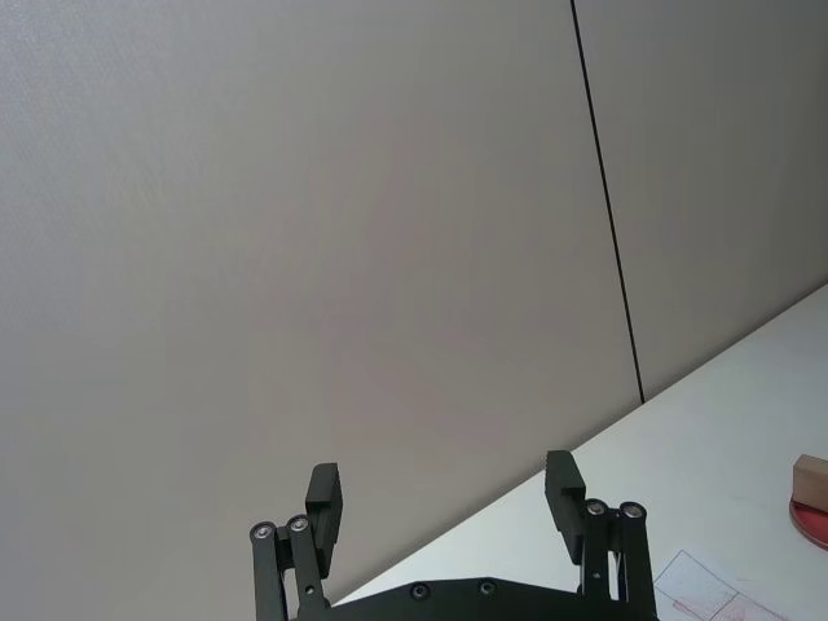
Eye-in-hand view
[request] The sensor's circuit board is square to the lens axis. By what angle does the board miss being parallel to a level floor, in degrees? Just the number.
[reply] 62
